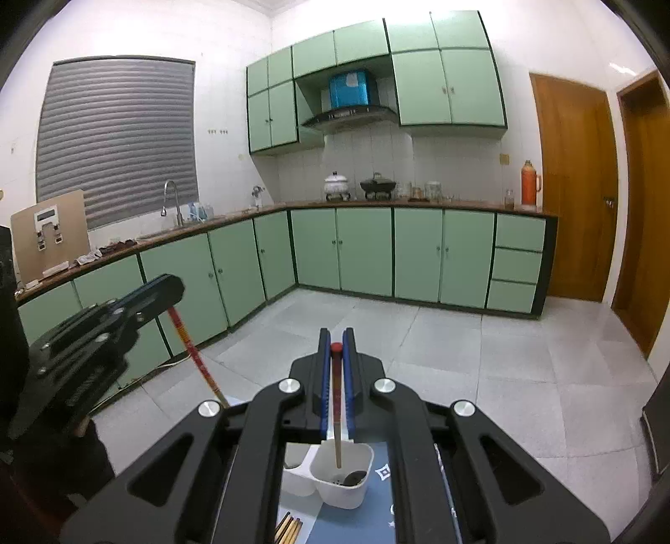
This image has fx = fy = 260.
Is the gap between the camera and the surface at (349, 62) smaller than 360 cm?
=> Yes.
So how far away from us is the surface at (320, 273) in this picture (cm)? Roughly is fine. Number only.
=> 226
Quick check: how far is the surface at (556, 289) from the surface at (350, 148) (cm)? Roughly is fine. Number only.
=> 237
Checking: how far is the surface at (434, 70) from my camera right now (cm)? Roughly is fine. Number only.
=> 128
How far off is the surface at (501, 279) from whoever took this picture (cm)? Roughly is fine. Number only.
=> 151
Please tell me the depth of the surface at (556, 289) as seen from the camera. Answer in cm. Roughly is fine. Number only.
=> 170
